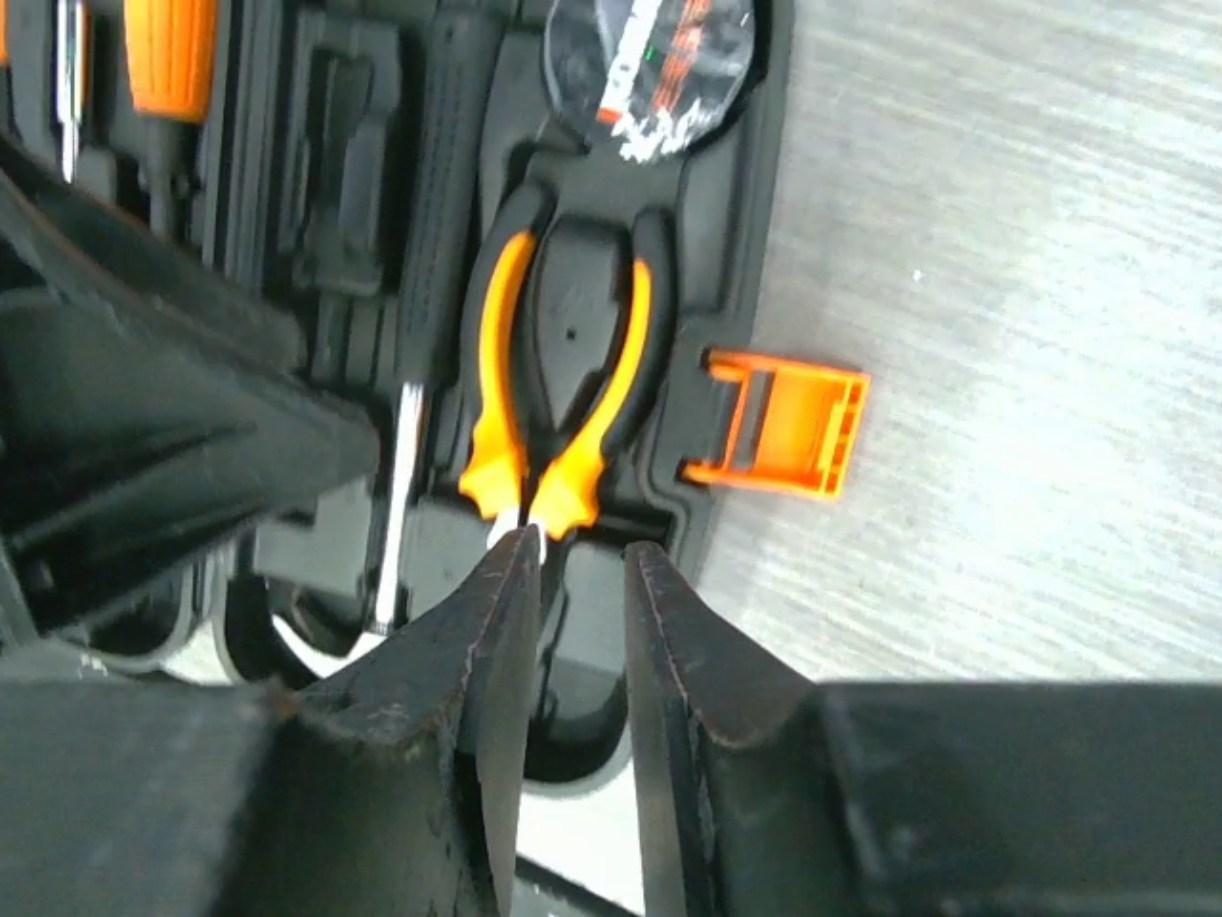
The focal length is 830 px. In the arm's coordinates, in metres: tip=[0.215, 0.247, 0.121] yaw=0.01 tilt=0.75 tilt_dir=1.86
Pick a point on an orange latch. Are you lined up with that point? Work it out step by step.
Orange latch: pixel (806, 396)
Going straight down, the gripper lands at: (654, 477)
Offset right in the image ≈ 0.038 m
Offset up in the image ≈ 0.021 m
Image right, in the arm's axes = (cos(yaw), sin(yaw)) = (cos(0.01), sin(0.01)) = (1.000, 0.010)
Image up, in the arm's axes = (-sin(yaw), cos(yaw)) = (-0.010, 1.000)
Move = offset right × image right + offset up × image up = 0.038 × (1.000, 0.010) + 0.021 × (-0.010, 1.000) = (0.038, 0.021) m
New position = tip + move = (0.215, 0.247) + (0.038, 0.021) = (0.253, 0.268) m
Length of the move = √(0.038² + 0.021²) = 0.043 m
Lined up (within 0.02 m)? 0.043 ≥ 0.02, so no
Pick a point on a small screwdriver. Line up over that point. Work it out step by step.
Small screwdriver: pixel (170, 58)
Going straight down, the gripper lands at: (654, 477)
Offset right in the image ≈ -0.141 m
Offset up in the image ≈ 0.115 m
Image right, in the arm's axes = (cos(yaw), sin(yaw)) = (cos(0.01), sin(0.01)) = (1.000, 0.010)
Image up, in the arm's axes = (-sin(yaw), cos(yaw)) = (-0.010, 1.000)
Move = offset right × image right + offset up × image up = -0.141 × (1.000, 0.010) + 0.115 × (-0.010, 1.000) = (-0.142, 0.114) m
New position = tip + move = (0.215, 0.247) + (-0.142, 0.114) = (0.073, 0.361) m
Length of the move = √((-0.142)² + 0.114²) = 0.182 m
Already lined up (within 0.02 m)? 0.182 ≥ 0.02, so no
